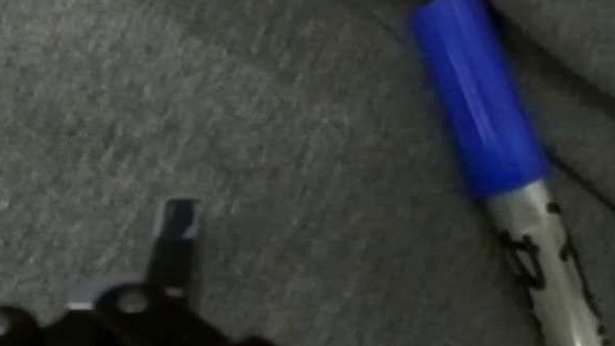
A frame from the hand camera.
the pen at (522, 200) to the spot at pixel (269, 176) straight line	5.9 centimetres
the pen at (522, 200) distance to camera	17.5 centimetres
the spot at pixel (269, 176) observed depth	18.9 centimetres
